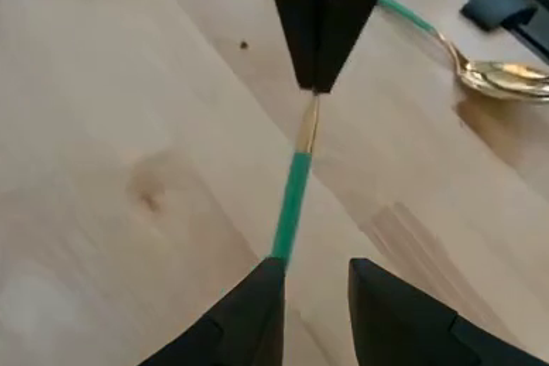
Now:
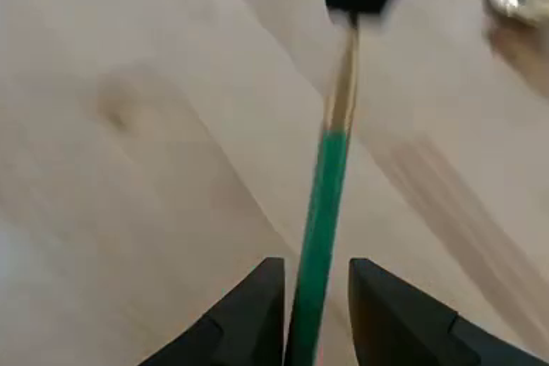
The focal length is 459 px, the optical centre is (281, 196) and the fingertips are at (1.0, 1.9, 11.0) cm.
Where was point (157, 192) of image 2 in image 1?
[181, 259]
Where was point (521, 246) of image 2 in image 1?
[481, 292]
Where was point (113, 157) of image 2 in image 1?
[146, 231]
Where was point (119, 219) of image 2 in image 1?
[151, 282]
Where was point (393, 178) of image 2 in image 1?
[373, 238]
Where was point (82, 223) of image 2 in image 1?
[122, 287]
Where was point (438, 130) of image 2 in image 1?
[410, 194]
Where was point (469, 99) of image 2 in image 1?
[439, 167]
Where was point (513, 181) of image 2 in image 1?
[476, 237]
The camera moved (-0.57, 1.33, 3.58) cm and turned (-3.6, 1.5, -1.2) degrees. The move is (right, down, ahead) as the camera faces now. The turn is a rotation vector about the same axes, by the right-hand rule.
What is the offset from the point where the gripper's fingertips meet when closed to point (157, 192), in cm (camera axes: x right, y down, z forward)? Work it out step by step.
Same point in image 1: (181, 259)
Lens distortion: small
Without the rotation = (181, 259) rotated by (3.6, -1.5, 1.2) degrees = (168, 228)
Parallax in y = 228 − 192 = 36 px
Pixels from centre = 228 − 196 = 32 px
Depth = (focal length × move down − pixels from centre × move ahead) / parallax = (459 × 1.33 − 32 × 3.58) / 36 = (610.47 − 114.56) / 36 = 495.91 / 36 = 13.8 cm
Right of the camera = (x − centre x) × depth / focal length = (157 − 281) × 13.8 / 459 = -3.7 cm
Down from the camera = (y − centre y) × depth / focal length = (192 − 196) × 13.8 / 459 = -0.1 cm
Offset = (right, down, depth) − fingertips = (-3.7, -0.1, 13.8) − (1.0, 1.9, 11.0) = (-4.7, -2.0, 2.8) cm
Between the fingers? no
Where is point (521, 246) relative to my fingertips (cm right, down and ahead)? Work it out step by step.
Same point in image 1: (481, 292)
Lens distortion: small
Without the rotation = (481, 292) rotated by (3.6, -1.5, 1.2) degrees = (463, 265)
Parallax in x = 463 − 521 = -58 px
Pixels from centre = 463 − 281 = 182 px
Depth = (focal length × move right − pixels from centre × move ahead) / parallax = (459 × (-0.57) − 182 × 3.58) / (-58) = (-261.63 − 651.56) / (-58) = -913.19 / (-58) = 15.7 cm
Right of the camera = (x − centre x) × depth / focal length = (521 − 281) × 15.7 / 459 = 8.2 cm
Down from the camera = (y − centre y) × depth / focal length = (246 − 196) × 15.7 / 459 = 1.7 cm
Offset = (right, down, depth) − fingertips = (8.2, 1.7, 15.7) − (1.0, 1.9, 11.0) = (7.2, -0.2, 4.7) cm
Between the fingers? no
